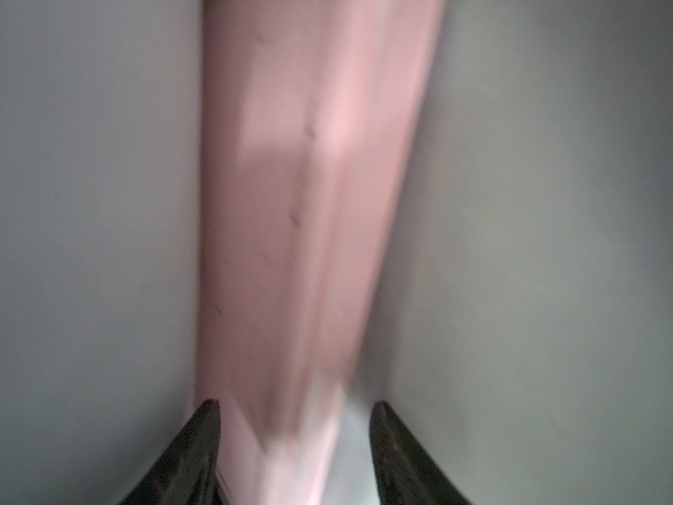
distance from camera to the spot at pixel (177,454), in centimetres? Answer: Approximately 6.4 cm
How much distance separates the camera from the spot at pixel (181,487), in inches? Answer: Approximately 2.3 in
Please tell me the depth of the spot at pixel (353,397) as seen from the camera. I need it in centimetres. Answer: Approximately 11.4 cm
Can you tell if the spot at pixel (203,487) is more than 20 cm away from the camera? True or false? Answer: False
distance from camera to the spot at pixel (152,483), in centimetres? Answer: Approximately 5.6 cm
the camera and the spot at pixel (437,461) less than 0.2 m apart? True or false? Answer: True
